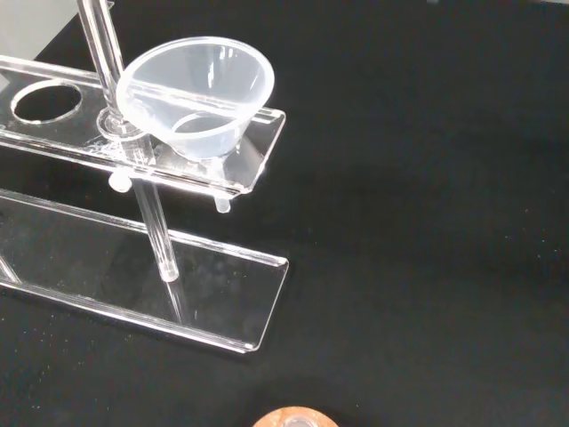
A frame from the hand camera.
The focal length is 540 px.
<question>How far does the spot at x=328, y=302 lie from the point of view of this shot?</question>
<answer>Around 0.48 meters.</answer>
<question>Given the spot at x=190, y=369 and the spot at x=20, y=239, return the one farther from the camera.</question>
<answer>The spot at x=20, y=239.</answer>
<question>The spot at x=467, y=395 vs the spot at x=187, y=108: is the first one nearer the camera? (Y/N)</question>
<answer>N.</answer>
<question>Depth estimate for the spot at x=535, y=352, please.</question>
<answer>Around 0.45 meters.</answer>
<question>What's the depth of the spot at x=290, y=399 in this frame?</question>
<answer>Around 0.42 meters.</answer>
